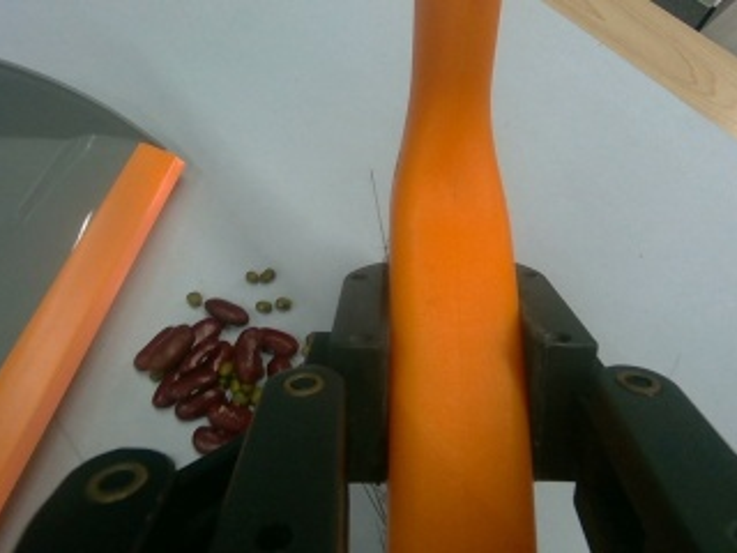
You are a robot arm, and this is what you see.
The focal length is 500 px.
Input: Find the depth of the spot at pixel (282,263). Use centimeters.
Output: 18.6
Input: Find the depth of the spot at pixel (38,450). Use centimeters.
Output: 15.2
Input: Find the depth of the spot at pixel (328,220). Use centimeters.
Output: 19.6
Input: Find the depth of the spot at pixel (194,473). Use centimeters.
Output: 6.5
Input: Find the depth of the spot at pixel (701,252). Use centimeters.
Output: 20.4
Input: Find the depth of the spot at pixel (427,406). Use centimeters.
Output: 7.8
